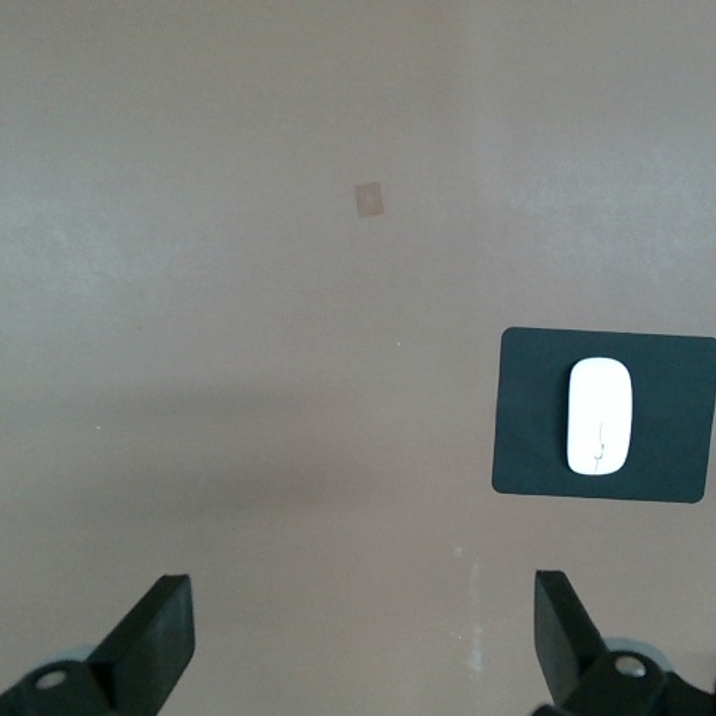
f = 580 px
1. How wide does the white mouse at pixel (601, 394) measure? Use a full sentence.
The width of the white mouse at pixel (601, 394) is 58 mm.
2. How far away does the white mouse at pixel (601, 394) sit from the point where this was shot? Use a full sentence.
The range from the camera to the white mouse at pixel (601, 394) is 533 mm.
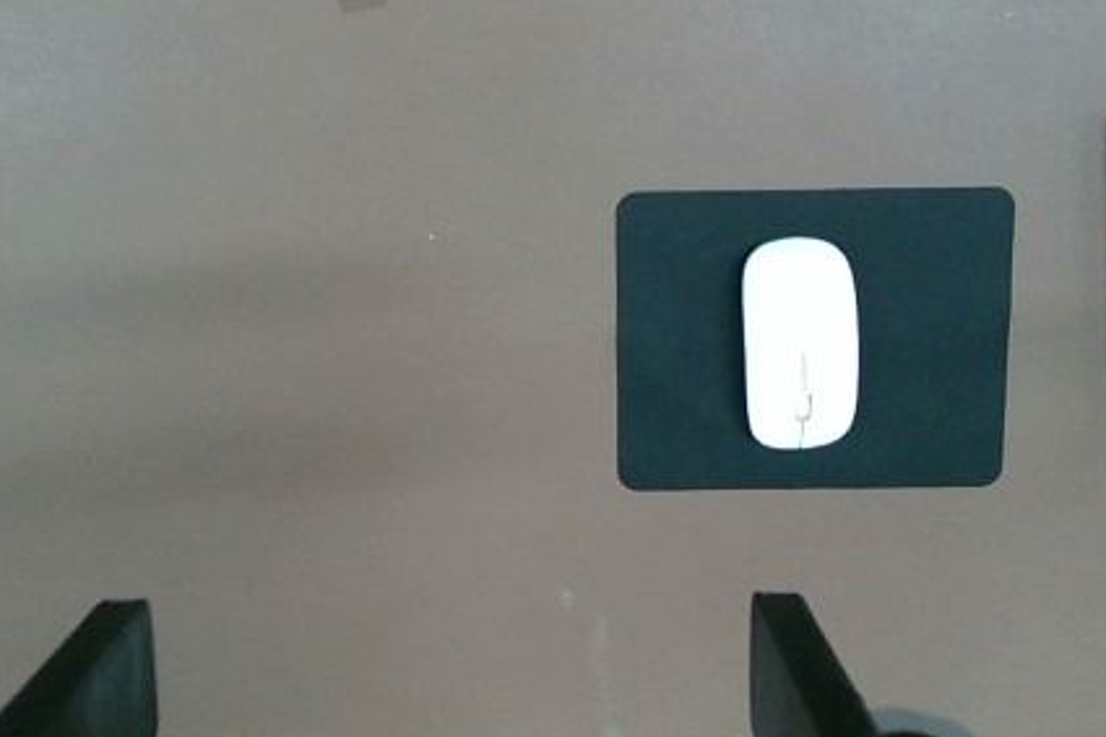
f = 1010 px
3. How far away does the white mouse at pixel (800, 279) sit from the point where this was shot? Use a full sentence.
The range from the camera to the white mouse at pixel (800, 279) is 514 mm.
